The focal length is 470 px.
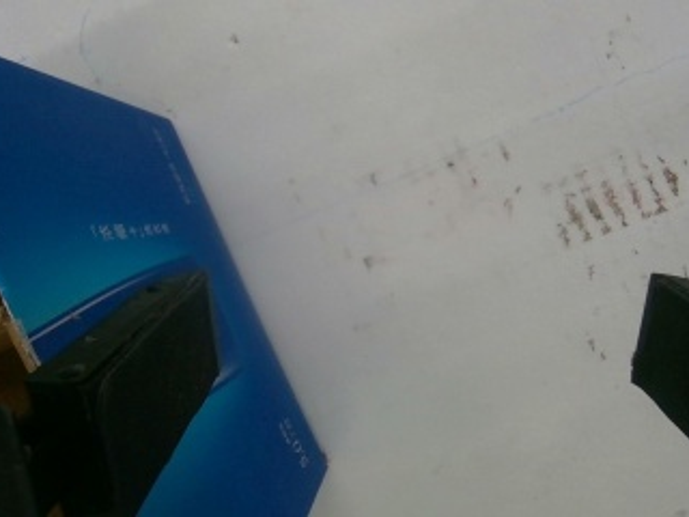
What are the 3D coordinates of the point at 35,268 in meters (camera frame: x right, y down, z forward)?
(-0.099, 0.003, 0.156)

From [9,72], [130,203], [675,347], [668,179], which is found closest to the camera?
[675,347]

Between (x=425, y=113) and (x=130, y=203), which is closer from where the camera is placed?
(x=130, y=203)

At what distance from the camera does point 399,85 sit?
0.892ft

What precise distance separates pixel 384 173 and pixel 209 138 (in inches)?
4.36

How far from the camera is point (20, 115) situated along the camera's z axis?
0.584 feet

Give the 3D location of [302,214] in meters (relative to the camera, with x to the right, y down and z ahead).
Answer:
(-0.025, -0.027, 0.292)

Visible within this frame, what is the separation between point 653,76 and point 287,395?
283 mm

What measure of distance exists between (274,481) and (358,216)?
6.03 inches

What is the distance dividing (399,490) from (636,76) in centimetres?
28.9

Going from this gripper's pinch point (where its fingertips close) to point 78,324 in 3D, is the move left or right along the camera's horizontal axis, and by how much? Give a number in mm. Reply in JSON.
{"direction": "left", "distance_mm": 107}

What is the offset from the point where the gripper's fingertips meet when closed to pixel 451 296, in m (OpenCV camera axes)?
(0.048, 0.015, 0.169)

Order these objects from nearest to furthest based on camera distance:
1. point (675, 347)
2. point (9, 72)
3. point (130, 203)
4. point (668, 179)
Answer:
point (675, 347), point (9, 72), point (130, 203), point (668, 179)

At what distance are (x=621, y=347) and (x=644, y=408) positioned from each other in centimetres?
4.1

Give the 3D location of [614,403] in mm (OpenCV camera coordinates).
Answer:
(165, 89, 273)

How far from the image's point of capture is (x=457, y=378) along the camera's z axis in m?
0.288

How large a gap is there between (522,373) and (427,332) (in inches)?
2.50

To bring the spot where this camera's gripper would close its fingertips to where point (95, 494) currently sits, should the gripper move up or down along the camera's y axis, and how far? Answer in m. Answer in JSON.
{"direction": "down", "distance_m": 0.024}

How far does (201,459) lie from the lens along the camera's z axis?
19.6 cm

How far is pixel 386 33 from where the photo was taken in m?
0.269

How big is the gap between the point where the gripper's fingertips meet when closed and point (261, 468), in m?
0.167

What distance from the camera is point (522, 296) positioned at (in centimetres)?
27.4

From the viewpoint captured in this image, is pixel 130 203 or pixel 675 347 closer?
pixel 675 347

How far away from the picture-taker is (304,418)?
30.5 centimetres

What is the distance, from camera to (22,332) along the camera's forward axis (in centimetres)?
14.3

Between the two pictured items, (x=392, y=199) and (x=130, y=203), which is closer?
(x=130, y=203)

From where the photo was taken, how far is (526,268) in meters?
0.272
